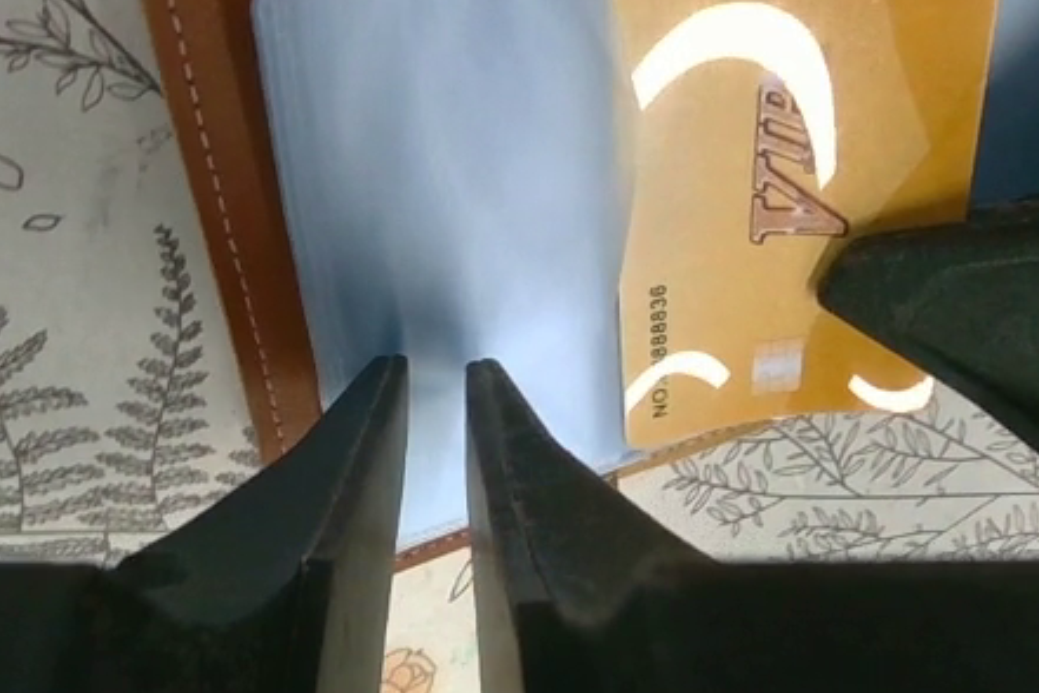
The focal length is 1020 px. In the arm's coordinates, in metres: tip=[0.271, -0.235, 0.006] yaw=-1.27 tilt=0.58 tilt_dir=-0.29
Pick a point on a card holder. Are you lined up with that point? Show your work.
Card holder: at (446, 93)
Where the gripper would land: (429, 372)
Error right in the image ≈ 0.003 m
Error up in the image ≈ 0.042 m
Image right, in the arm's axes = (cos(yaw), sin(yaw)) = (cos(-1.27), sin(-1.27)) = (0.296, -0.955)
Image up, in the arm's axes = (-sin(yaw), cos(yaw)) = (0.955, 0.296)
Move = error right * image right + error up * image up = 0.003 * (0.296, -0.955) + 0.042 * (0.955, 0.296) = (0.041, 0.010) m
New position = tip + move = (0.271, -0.235) + (0.041, 0.010) = (0.312, -0.225) m
Length of the move = sqrt(0.041^2 + 0.010^2) = 0.042 m
Lined up (within 0.02 m)? 0.042 >= 0.02, so no
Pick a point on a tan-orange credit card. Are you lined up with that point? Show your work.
Tan-orange credit card: at (806, 22)
Where the gripper would land: (429, 372)
Error right in the image ≈ 0.054 m
Error up in the image ≈ 0.049 m
Image right, in the arm's axes = (cos(yaw), sin(yaw)) = (cos(-1.27), sin(-1.27)) = (0.296, -0.955)
Image up, in the arm's axes = (-sin(yaw), cos(yaw)) = (0.955, 0.296)
Move = error right * image right + error up * image up = 0.054 * (0.296, -0.955) + 0.049 * (0.955, 0.296) = (0.063, -0.037) m
New position = tip + move = (0.271, -0.235) + (0.063, -0.037) = (0.334, -0.272) m
Length of the move = sqrt(0.063^2 + (-0.037)^2) = 0.073 m
Lined up (within 0.02 m)? 0.073 >= 0.02, so no
